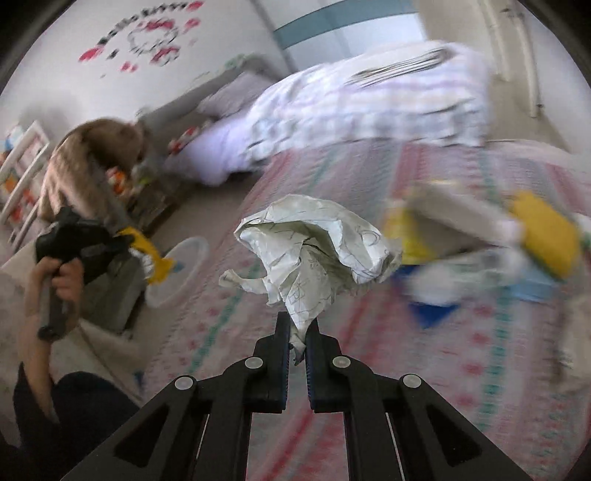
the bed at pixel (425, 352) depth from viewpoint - 16.8 centimeters
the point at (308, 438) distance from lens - 15.7 centimeters
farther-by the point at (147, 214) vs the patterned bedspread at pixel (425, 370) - 139.1 centimeters
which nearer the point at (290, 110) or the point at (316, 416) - the point at (316, 416)
